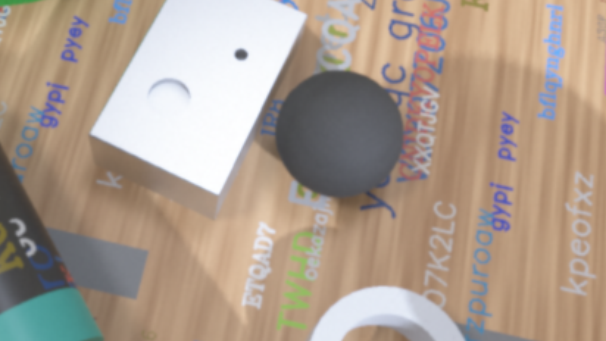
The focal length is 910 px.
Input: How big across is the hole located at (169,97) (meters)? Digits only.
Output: 0.013
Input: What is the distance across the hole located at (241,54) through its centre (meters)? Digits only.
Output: 0.005
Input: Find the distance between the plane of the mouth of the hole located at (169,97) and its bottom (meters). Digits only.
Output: 0.004
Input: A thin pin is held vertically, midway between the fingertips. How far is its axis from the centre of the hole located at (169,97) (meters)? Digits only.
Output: 0.098
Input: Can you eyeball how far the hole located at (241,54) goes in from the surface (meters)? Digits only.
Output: 0.006
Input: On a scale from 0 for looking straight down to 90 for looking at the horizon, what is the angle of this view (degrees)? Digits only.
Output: 20
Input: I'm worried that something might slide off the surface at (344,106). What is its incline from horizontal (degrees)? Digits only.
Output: 6
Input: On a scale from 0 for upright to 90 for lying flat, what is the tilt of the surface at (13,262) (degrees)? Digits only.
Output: 61
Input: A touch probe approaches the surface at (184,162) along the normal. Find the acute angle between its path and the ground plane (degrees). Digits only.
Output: 90
